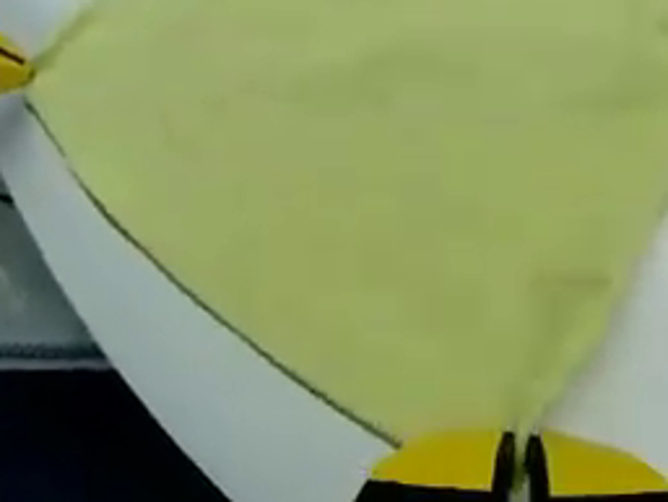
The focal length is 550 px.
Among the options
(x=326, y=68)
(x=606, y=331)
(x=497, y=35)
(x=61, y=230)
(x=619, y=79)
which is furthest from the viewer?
(x=61, y=230)

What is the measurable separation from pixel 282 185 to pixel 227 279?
38mm

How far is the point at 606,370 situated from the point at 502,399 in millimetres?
28

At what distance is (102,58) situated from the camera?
29.6 centimetres

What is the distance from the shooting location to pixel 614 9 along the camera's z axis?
15.5 centimetres

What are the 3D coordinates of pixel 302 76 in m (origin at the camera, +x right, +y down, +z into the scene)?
(-0.014, -0.066, 0.208)

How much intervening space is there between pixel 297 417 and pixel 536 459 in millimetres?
83

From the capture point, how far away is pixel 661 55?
0.142 metres

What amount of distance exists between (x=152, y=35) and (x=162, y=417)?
0.650ft

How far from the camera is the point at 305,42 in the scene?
0.706 feet

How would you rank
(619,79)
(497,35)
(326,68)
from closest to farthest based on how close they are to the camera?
1. (619,79)
2. (497,35)
3. (326,68)

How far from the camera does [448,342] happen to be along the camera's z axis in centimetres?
14.3

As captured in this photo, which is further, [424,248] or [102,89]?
[102,89]

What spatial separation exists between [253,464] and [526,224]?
0.364 feet

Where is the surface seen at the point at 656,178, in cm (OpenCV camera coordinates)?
(8.8, -1.9, 13.3)

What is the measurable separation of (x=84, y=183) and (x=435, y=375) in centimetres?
19.9

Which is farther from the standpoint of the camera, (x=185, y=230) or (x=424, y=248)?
(x=185, y=230)

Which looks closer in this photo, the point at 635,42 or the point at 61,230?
the point at 635,42

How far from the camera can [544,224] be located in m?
0.140

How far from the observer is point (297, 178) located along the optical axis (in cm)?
18.9

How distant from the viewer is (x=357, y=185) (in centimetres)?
17.5

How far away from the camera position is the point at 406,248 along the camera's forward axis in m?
0.159

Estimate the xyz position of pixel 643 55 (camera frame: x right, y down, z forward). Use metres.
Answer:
(0.095, -0.061, 0.145)
